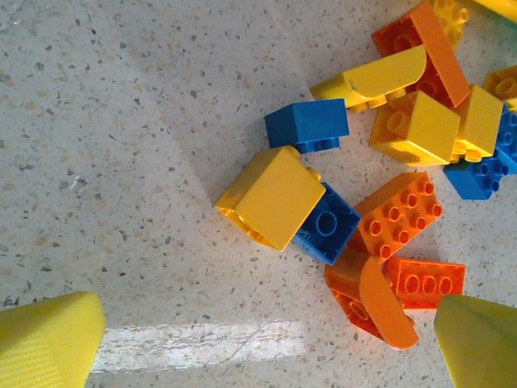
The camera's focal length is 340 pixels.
> If you cropped inward from the left edge of this photo, which would be cut off first, the yellow brick near (272,197) or the orange brick near (421,282)?
The yellow brick.
> To move the view from the yellow brick near (272,197) over to the orange brick near (421,282), should the camera pan right or left?
Right.
> Suppose the gripper picks items starting from the bottom of the frame and working up. Which of the orange brick near (421,282) or the yellow brick near (272,197) does it pick second?
The yellow brick.
